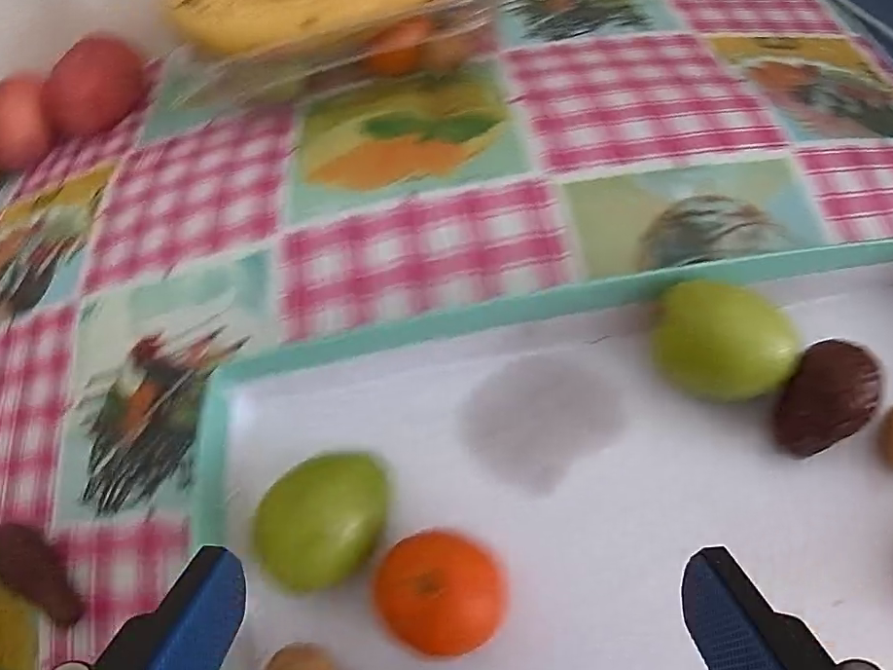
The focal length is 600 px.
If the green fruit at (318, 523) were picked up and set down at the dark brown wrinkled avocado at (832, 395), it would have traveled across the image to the right.
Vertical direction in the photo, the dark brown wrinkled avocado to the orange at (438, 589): down.
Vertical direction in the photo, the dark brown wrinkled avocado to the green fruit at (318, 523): down.
